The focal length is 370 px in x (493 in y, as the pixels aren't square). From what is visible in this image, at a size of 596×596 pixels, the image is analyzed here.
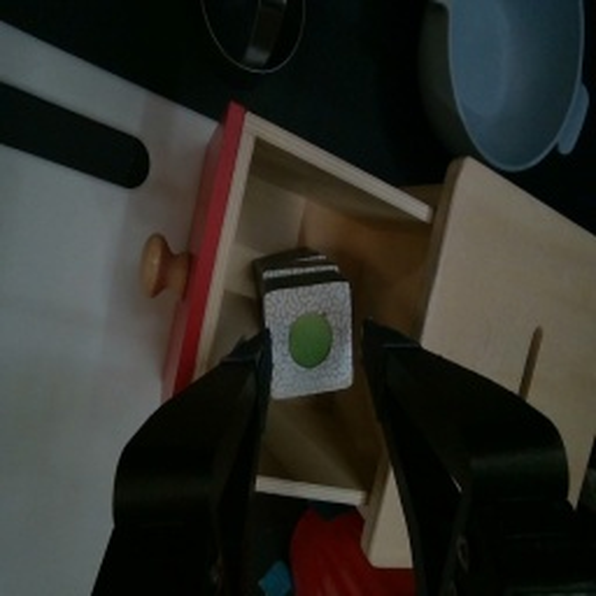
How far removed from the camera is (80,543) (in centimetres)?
22.8

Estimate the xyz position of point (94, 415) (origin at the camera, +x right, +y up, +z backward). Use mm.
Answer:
(-126, -53, -220)

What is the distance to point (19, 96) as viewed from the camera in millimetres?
184

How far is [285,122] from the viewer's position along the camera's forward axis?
0.790 feet

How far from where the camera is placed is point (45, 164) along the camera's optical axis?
0.193 metres

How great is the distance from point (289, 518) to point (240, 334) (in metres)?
0.124

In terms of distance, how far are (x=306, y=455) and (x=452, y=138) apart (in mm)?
193

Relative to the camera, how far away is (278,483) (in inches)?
6.42

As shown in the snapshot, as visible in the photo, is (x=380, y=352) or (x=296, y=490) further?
(x=296, y=490)

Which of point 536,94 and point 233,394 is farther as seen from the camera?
point 536,94

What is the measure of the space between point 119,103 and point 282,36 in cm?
10.1

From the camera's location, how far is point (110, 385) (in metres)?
0.222

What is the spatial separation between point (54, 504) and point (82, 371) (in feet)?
0.211

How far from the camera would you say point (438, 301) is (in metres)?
0.165

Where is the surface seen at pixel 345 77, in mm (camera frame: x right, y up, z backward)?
(32, 116, -253)

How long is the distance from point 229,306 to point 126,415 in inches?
3.22

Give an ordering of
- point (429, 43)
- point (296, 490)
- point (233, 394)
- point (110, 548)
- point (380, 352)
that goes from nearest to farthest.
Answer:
point (110, 548) → point (233, 394) → point (380, 352) → point (296, 490) → point (429, 43)

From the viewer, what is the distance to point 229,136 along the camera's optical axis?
0.119 m

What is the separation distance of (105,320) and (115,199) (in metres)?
0.054

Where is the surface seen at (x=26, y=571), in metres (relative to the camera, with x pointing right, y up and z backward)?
(-0.165, -0.123, -0.218)

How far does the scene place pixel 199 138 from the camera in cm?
22.1

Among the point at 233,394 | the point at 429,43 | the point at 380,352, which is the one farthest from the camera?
the point at 429,43

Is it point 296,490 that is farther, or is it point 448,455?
point 296,490
